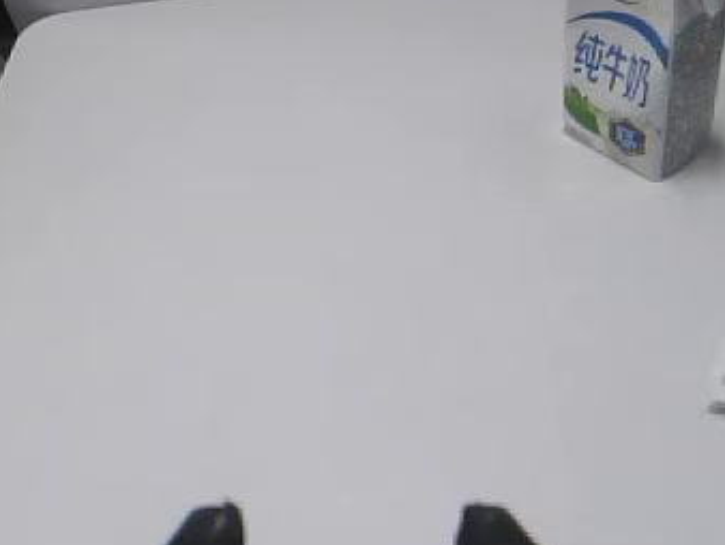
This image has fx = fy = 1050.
Q: So how far away from us is the spot at [31, 215] in this picture? Measure in centimeters. No need to be exact. Use a full sentence.
A: In this image, the depth of the spot at [31, 215] is roughly 55 cm.
Q: What distance separates the spot at [483, 398] from the camera? Measure in centimeters. No need to be exact. Use a full sentence.
A: The spot at [483, 398] has a depth from the camera of 43 cm.
Q: I need to know: is the spot at [112, 116] over 31 cm from the camera?
A: Yep.
Q: Camera distance of the spot at [3, 374]? Measure in centimeters. No need to be exact. Use a full sentence.
A: The spot at [3, 374] lies at roughly 47 cm from the camera.
